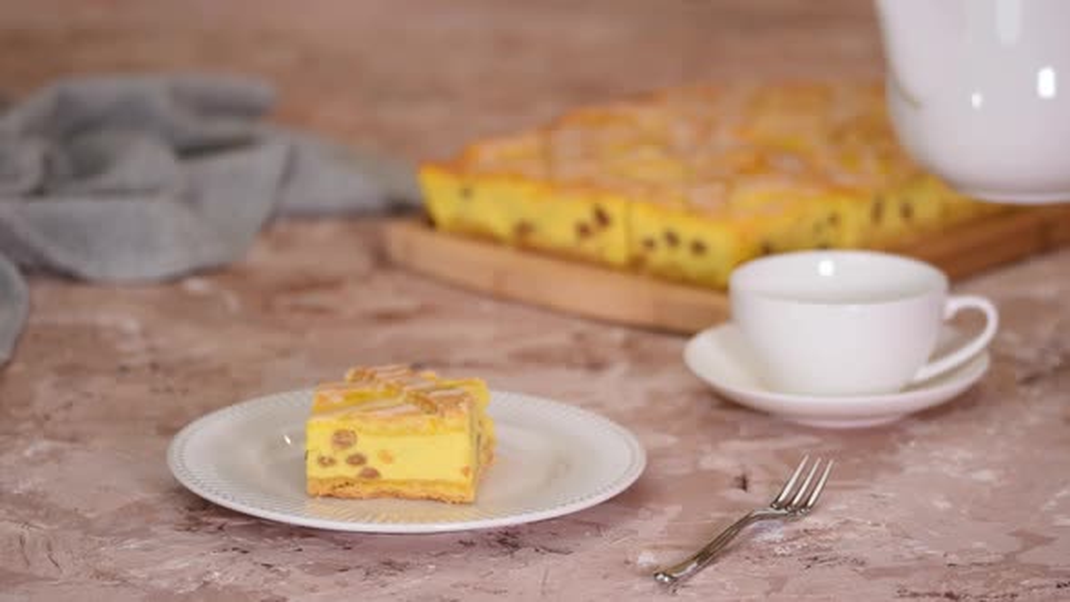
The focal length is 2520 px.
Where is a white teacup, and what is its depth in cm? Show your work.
Position in the image: (849, 321)
Edge pixels: (733, 312), (994, 330)
Size in the image = sqrt((994 - 733)**2 + (330 - 312)**2) = 262 px
True size ~ 12.1 cm
Distance = focal length * true size / size in the image = 2520 * 12.1 / 262 = 116.4 cm
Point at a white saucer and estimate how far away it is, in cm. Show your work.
Position in the image: (818, 410)
Edge pixels: (688, 367), (974, 381)
Size in the image = sqrt((974 - 688)**2 + (381 - 367)**2) = 286 px
True size ~ 13.4 cm
Distance = focal length * true size / size in the image = 2520 * 13.4 / 286 = 118.1 cm
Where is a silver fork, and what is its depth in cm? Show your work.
Position in the image: (771, 512)
Edge pixels: (659, 582), (831, 468)
Size in the image = sqrt((831 - 659)**2 + (582 - 468)**2) = 206 px
True size ~ 8.9 cm
Distance = focal length * true size / size in the image = 2520 * 8.9 / 206 = 108.9 cm
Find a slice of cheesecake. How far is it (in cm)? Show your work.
Position in the image: (399, 436)
Edge pixels: (307, 437), (492, 434)
Size in the image = sqrt((492 - 307)**2 + (437 - 434)**2) = 185 px
True size ~ 7.8 cm
Distance = focal length * true size / size in the image = 2520 * 7.8 / 185 = 106.2 cm
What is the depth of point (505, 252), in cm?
144.8
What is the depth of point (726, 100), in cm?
160.2
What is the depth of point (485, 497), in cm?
106.5
